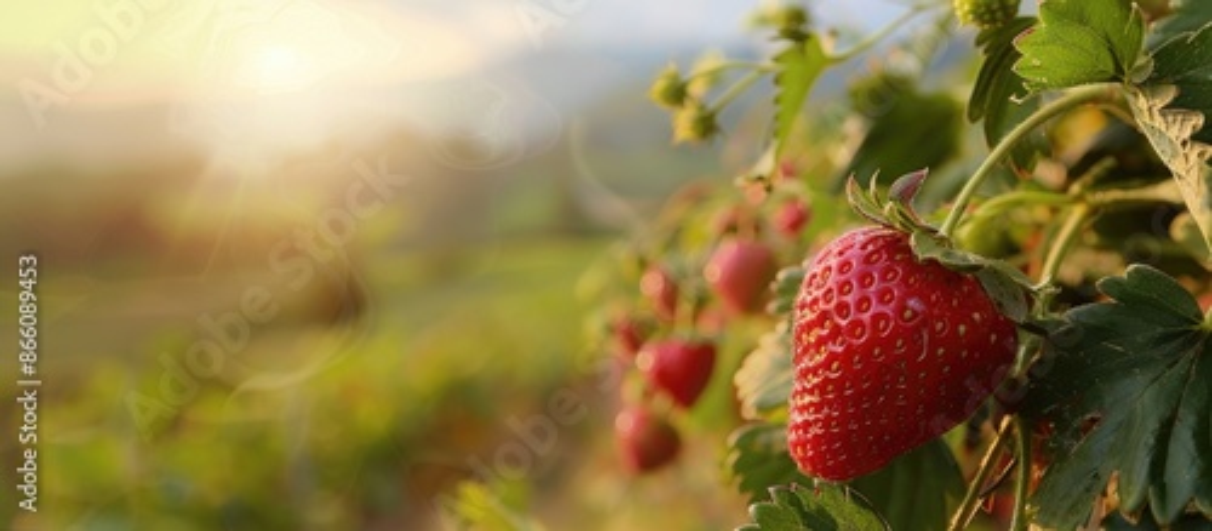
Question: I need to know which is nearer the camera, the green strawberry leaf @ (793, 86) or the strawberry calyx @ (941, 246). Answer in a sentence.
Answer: Of the green strawberry leaf @ (793, 86) and the strawberry calyx @ (941, 246), nearest the camera position is the strawberry calyx.

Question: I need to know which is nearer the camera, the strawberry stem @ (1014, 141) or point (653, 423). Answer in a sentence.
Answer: Of the strawberry stem @ (1014, 141) and point (653, 423), nearest the camera position is the strawberry stem @ (1014, 141).

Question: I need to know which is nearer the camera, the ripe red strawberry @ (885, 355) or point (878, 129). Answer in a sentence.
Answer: Of the ripe red strawberry @ (885, 355) and point (878, 129), nearest the camera position is the ripe red strawberry @ (885, 355).

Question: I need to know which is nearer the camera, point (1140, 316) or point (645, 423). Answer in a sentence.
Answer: Of point (1140, 316) and point (645, 423), nearest the camera position is point (1140, 316).

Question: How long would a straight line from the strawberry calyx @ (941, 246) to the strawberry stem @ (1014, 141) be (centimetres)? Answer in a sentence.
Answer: Measured point to point, the strawberry calyx @ (941, 246) and the strawberry stem @ (1014, 141) are 2.0 cm apart.

